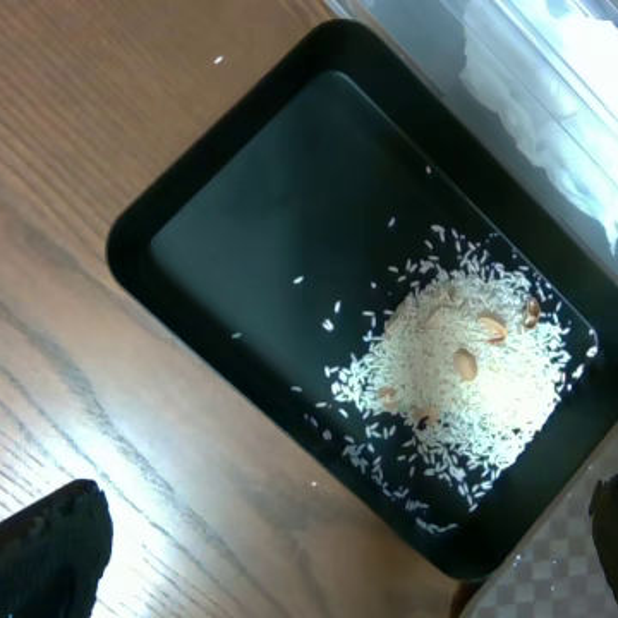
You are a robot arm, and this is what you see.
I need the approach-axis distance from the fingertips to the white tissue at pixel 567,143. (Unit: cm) 25.0 cm
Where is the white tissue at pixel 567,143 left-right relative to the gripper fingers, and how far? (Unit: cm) 12.3 cm right
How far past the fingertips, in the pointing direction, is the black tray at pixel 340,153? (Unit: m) 0.268 m
